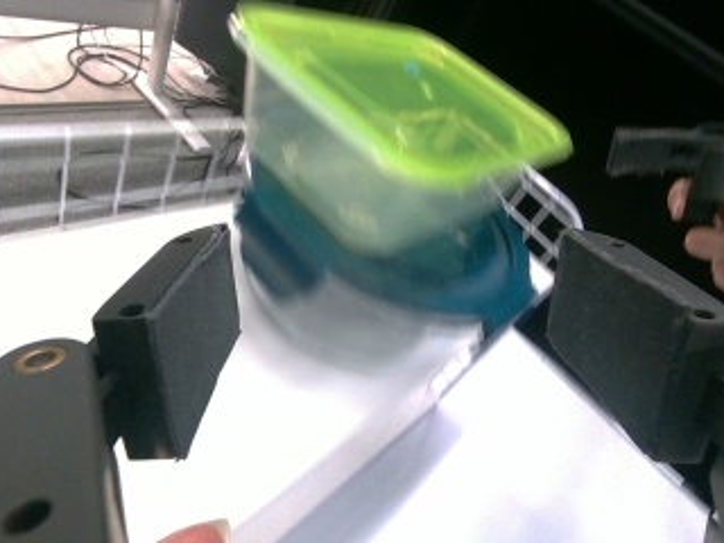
I'd like to know which is nearer the camera: the spot at pixel <643, 139> or the spot at pixel <596, 80>. Answer in a sentence.
The spot at pixel <643, 139> is nearer the lens.
I'd like to know which is nearer the camera: the spot at pixel <297, 523> or the spot at pixel <62, 345>. Answer in a sentence.
The spot at pixel <62, 345> is nearer the lens.
I'd like to know which is nearer the camera: the spot at pixel <704, 313> or the spot at pixel <71, 84>. Answer in a sentence.
The spot at pixel <704, 313> is nearer the lens.
What is the direct line distance between the spot at pixel <62, 345> and the spot at pixel <596, 80>? Tell me briefly.
About 1.306 meters.
